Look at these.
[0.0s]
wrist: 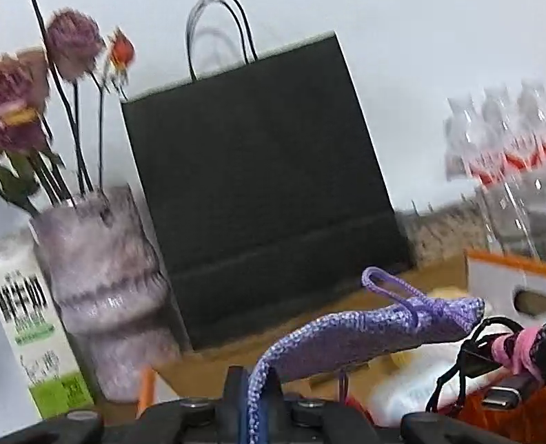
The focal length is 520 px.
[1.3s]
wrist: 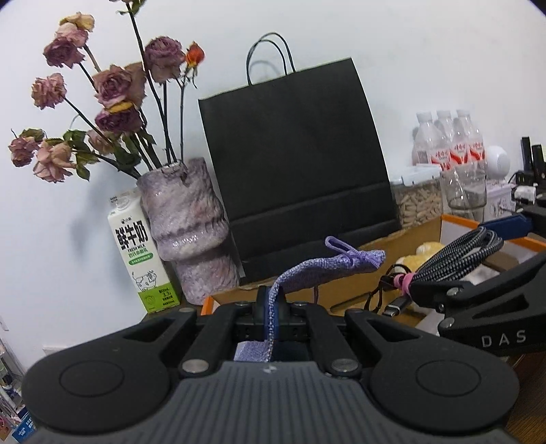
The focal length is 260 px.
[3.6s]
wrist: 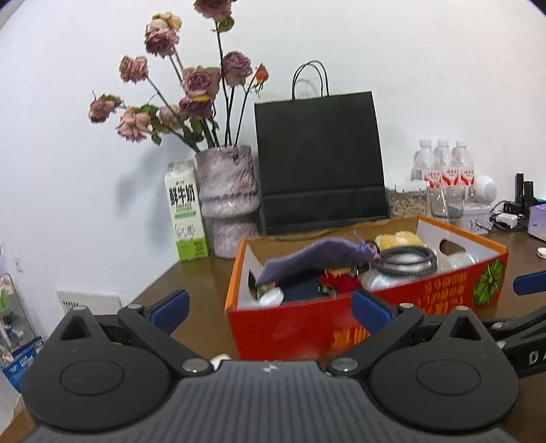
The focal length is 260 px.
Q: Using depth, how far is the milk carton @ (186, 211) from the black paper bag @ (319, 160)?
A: About 321mm.
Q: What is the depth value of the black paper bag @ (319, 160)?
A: Around 507mm.
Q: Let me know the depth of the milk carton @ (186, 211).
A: Around 573mm.
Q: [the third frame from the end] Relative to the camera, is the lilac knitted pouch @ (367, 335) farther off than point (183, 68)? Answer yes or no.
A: no
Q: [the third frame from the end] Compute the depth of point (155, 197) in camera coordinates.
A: 554mm from the camera.
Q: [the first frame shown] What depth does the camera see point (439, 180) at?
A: Approximately 679mm.
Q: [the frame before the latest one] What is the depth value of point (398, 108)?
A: About 444mm.
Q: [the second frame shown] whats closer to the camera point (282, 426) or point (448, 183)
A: Point (282, 426) is in front.
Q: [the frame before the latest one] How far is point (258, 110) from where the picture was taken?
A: That's 360mm.
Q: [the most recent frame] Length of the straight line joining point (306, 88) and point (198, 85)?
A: ~300mm
